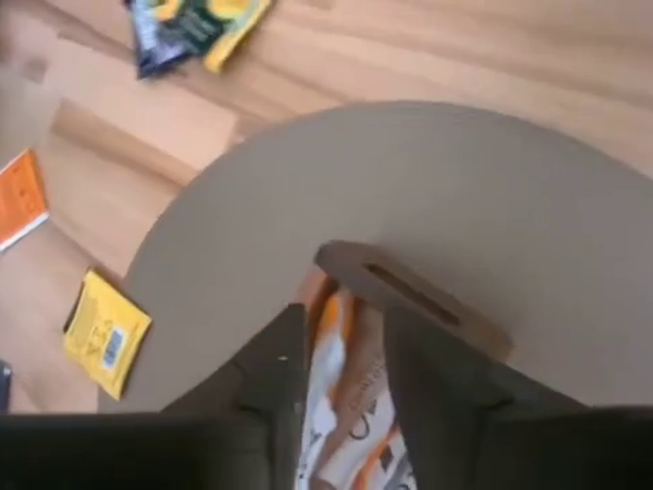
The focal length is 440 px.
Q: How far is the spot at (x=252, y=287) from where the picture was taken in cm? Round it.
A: 25
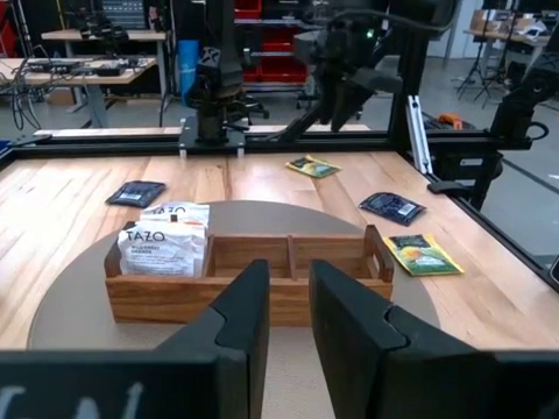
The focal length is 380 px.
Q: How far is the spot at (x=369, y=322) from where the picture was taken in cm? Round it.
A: 7
